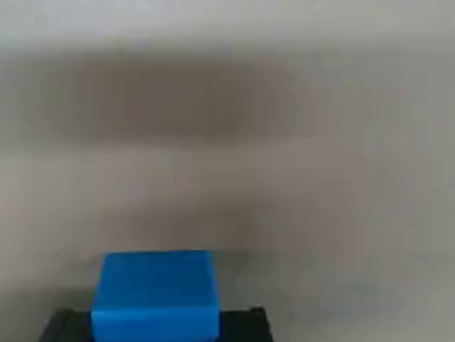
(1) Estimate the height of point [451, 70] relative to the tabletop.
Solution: 0.0cm
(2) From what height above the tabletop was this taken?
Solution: 15.7cm
